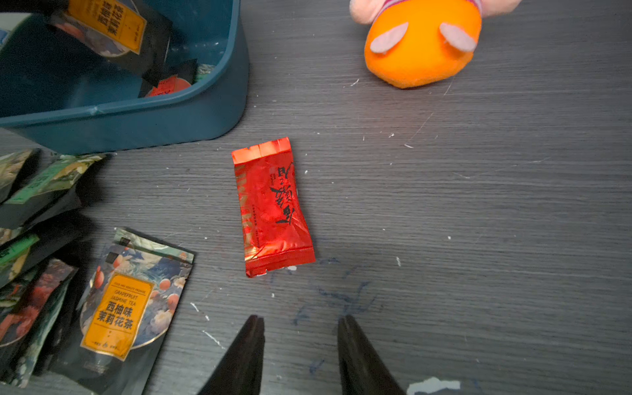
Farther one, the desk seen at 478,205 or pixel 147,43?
Pixel 147,43
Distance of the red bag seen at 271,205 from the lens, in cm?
17.7 cm
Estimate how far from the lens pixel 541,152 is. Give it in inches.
7.0 in
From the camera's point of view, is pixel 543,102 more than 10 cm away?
Yes
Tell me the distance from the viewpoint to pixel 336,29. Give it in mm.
265 mm
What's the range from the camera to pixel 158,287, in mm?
173 mm
